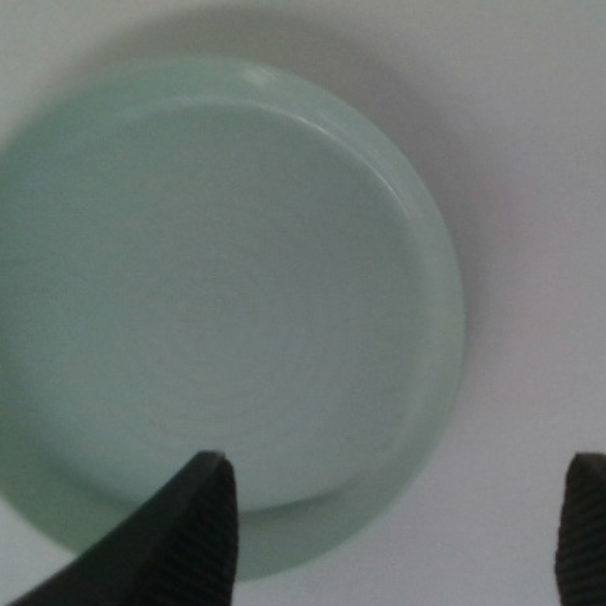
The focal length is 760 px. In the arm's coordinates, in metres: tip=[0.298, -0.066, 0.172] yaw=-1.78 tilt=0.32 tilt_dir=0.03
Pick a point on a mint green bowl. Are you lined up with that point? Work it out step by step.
Mint green bowl: pixel (201, 285)
Where the gripper would land: (409, 368)
Gap right in the picture ≈ -0.077 m
Gap up in the picture ≈ 0.029 m
Picture right, in the arm's axes = (cos(yaw), sin(yaw)) = (cos(-1.78), sin(-1.78)) = (-0.208, -0.978)
Picture up, in the arm's axes = (-sin(yaw), cos(yaw)) = (0.978, -0.208)
Move = gap right × picture right + gap up × picture up = -0.077 × (-0.208, -0.978) + 0.029 × (0.978, -0.208) = (0.044, 0.069) m
New position = tip + move = (0.298, -0.066) + (0.044, 0.069) = (0.342, 0.003) m
Distance to move = √(0.044² + 0.069²) = 0.082 m
Lined up (within 0.02 m)? 0.082 ≥ 0.02, so no
